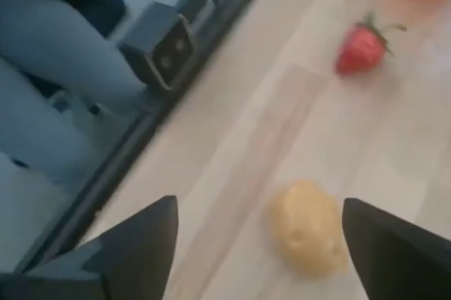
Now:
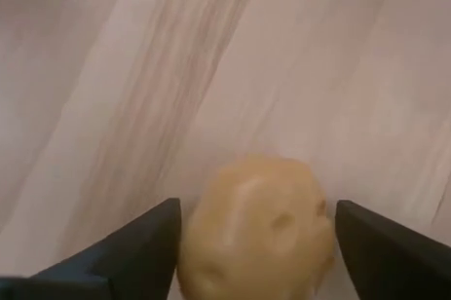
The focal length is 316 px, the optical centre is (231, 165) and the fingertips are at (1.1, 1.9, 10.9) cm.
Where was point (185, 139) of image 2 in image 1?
[275, 173]
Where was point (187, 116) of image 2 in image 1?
[277, 162]
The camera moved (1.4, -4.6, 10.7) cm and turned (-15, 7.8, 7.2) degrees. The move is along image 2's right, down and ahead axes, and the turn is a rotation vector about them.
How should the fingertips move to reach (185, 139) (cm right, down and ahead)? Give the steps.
In image 1: (275, 173)
Lens distortion: small
With the camera's turn undone = (275, 173) rotated by (15, -7.8, -7.2) degrees = (228, 86)
Parallax in y = 86 − 139 = -53 px
Pixels from centre = 86 − 165 = -79 px
Depth = (focal length × move down − pixels from centre × move ahead) ÷ parallax = (316 × (-4.6) − (-79) × 10.7) ÷ (-53) = (-1453.6 − (-845.3)) ÷ (-53) = -608.3 ÷ (-53) = 11.5 cm
Right of the camera = (x − centre x) × depth ÷ focal length = (185 − 231) × 11.5 ÷ 316 = -1.7 cm
Down from the camera = (y − centre y) × depth ÷ focal length = (139 − 165) × 11.5 ÷ 316 = -0.9 cm
Offset = (right, down, depth) − fingertips = (-1.7, -0.9, 11.5) − (1.1, 1.9, 10.9) = (-2.8, -2.8, 0.6) cm
Between the fingers? no
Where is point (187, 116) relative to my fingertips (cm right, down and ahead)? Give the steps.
In image 1: (277, 162)
Lens distortion: small
With the camera's turn undone = (277, 162) rotated by (15, -7.8, -7.2) degrees = (228, 74)
Parallax in y = 74 − 116 = -42 px
Pixels from centre = 74 − 165 = -91 px
Depth = (focal length × move down − pixels from centre × move ahead) ÷ parallax = (316 × (-4.6) − (-91) × 10.7) ÷ (-42) = (-1453.6 − (-973.7)) ÷ (-42) = -479.9 ÷ (-42) = 11.4 cm
Right of the camera = (x − centre x) × depth ÷ focal length = (187 − 231) × 11.4 ÷ 316 = -1.6 cm
Down from the camera = (y − centre y) × depth ÷ focal length = (116 − 165) × 11.4 ÷ 316 = -1.8 cm
Offset = (right, down, depth) − fingertips = (-1.6, -1.8, 11.4) − (1.1, 1.9, 10.9) = (-2.7, -3.7, 0.5) cm
Between the fingers? no
